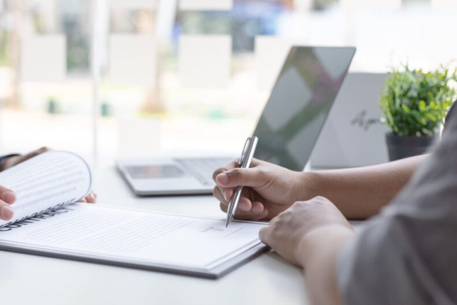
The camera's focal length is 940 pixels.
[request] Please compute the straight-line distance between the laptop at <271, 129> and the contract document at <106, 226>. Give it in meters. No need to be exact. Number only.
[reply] 0.35
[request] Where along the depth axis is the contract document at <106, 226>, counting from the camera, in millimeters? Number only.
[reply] 1005
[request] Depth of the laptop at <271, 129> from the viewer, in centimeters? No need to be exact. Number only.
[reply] 126
